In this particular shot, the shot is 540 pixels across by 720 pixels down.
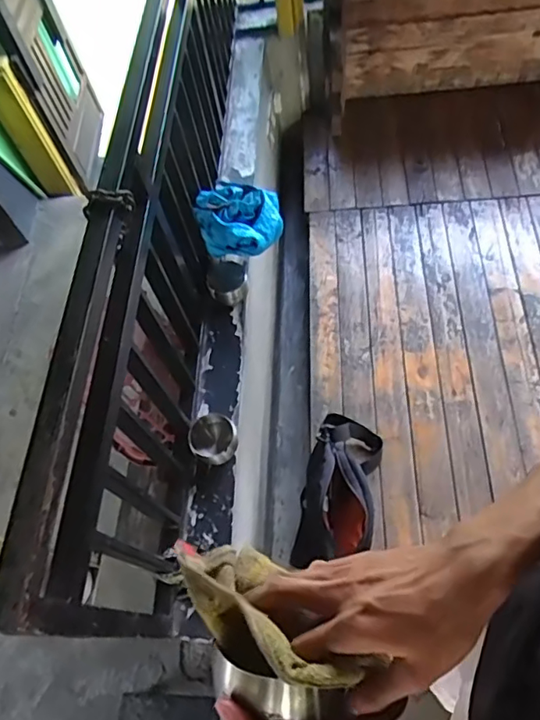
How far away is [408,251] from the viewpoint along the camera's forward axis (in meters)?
1.647

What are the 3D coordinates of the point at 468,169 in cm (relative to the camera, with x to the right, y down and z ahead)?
(63.7, -61.0, 172.3)

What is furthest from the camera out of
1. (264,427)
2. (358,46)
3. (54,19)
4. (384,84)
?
(54,19)

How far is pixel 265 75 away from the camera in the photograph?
1667 millimetres

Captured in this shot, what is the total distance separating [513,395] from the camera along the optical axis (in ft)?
4.647

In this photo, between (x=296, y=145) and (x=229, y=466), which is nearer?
(x=229, y=466)

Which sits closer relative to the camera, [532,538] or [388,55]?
[532,538]

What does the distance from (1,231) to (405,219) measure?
174.3cm

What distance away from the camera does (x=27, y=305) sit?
89.39 inches

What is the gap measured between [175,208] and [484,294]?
38.21 inches

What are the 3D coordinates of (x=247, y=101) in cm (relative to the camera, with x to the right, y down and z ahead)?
(-6.3, -72.8, 151.6)

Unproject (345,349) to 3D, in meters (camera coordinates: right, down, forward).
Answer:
(0.215, -0.030, 1.532)

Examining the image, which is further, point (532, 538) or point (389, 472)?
point (389, 472)

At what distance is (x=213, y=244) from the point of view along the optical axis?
1209mm

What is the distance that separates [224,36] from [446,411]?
47.64 inches

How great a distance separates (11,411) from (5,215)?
859 mm

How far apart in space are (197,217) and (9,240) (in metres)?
1.604

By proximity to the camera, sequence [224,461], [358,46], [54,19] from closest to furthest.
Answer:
[224,461] → [358,46] → [54,19]

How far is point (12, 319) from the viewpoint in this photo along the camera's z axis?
2252mm

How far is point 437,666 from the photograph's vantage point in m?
0.344

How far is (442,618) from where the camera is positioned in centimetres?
34.4

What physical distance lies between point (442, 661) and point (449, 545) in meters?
0.071

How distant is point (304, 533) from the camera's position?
1.397 m
